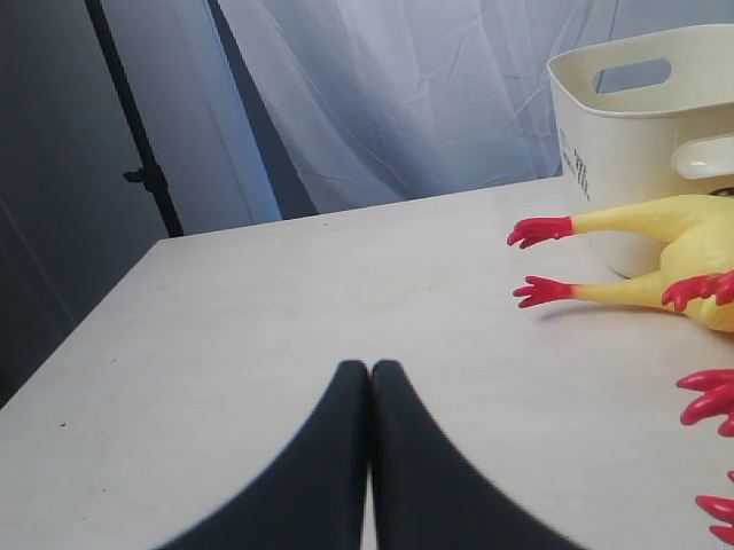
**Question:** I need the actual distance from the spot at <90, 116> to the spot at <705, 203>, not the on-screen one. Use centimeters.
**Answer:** I'd say 107.9cm.

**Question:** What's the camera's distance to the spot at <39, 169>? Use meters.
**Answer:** It's about 1.188m away.

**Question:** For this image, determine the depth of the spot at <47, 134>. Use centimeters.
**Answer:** That's 114.6cm.

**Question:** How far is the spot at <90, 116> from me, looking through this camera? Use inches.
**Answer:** 43.6in or so.

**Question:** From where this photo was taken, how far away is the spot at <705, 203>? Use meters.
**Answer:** It's 0.371m away.

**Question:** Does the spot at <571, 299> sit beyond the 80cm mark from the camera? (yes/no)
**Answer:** no

